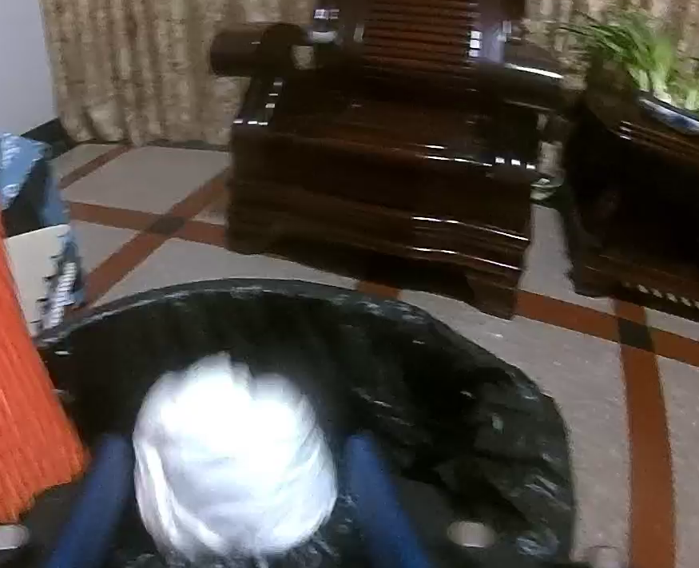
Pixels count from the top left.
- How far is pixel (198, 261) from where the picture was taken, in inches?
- roughly 52.6 inches
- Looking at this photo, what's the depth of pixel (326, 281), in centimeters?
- roughly 127.2 centimeters
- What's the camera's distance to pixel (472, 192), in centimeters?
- roughly 107.4 centimeters
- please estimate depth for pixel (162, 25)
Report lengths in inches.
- roughly 74.3 inches
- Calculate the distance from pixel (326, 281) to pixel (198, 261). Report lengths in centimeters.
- roughly 37.3 centimeters
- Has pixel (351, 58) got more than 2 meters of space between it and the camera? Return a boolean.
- false
